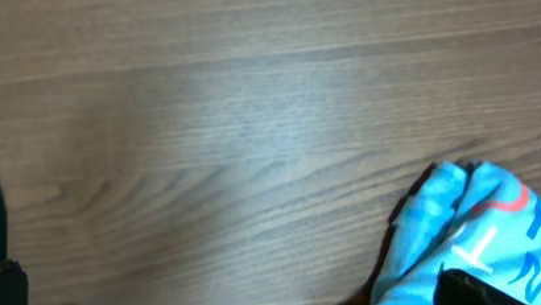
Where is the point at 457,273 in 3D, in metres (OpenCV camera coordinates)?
(0.038, 0.025, 0.093)

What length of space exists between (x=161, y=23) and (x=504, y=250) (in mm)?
328

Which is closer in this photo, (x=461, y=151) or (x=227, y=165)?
(x=227, y=165)

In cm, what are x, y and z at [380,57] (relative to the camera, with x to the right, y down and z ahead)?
(9.6, -8.4, 38.5)

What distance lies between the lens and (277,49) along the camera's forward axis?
0.369 meters

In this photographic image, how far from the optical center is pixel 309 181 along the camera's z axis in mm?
373

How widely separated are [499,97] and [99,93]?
354 millimetres

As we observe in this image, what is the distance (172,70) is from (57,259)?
18.0 cm

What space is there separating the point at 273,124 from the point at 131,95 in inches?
4.82

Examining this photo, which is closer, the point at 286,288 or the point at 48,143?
the point at 48,143

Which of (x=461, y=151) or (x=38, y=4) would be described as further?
(x=461, y=151)

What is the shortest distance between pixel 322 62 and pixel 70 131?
221 millimetres

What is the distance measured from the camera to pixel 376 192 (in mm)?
383

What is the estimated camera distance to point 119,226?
34.5 cm

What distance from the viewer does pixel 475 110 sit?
15.74 inches

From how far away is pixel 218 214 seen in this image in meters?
0.359

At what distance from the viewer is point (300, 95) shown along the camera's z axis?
1.221 ft

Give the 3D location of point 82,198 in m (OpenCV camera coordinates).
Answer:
(-0.154, 0.038, 0.340)

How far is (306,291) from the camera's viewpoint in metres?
0.372

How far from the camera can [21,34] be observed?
0.332m

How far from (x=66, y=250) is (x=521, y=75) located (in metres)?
0.428
